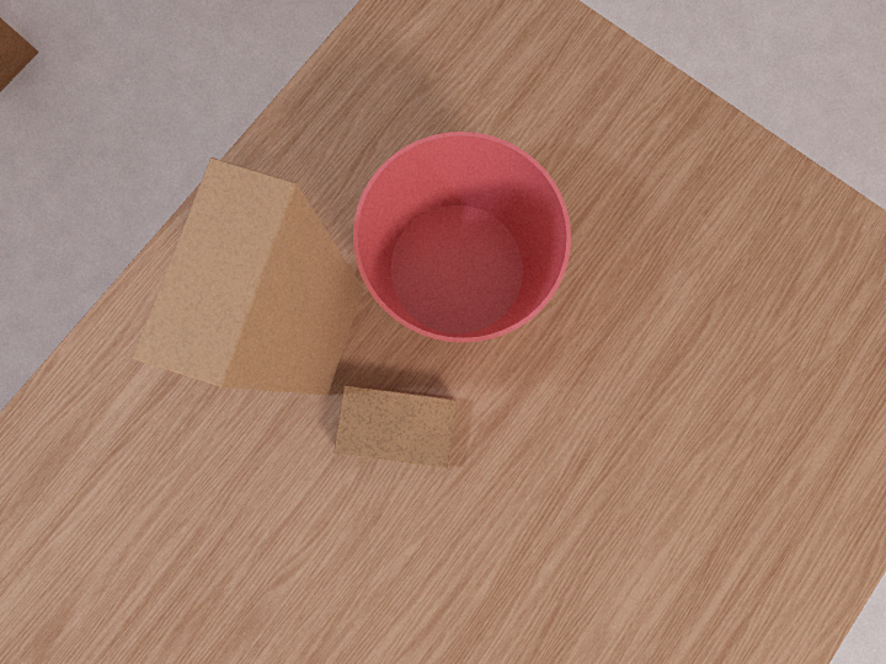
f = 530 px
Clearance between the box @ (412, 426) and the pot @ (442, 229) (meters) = 0.05 metres
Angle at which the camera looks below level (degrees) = 82°
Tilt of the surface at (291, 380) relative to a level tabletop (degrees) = 90°
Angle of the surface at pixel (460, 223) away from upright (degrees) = 90°
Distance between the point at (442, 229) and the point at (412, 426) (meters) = 0.18 metres
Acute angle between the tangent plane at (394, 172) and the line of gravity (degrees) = 7°
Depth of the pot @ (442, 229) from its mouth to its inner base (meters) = 0.10 metres
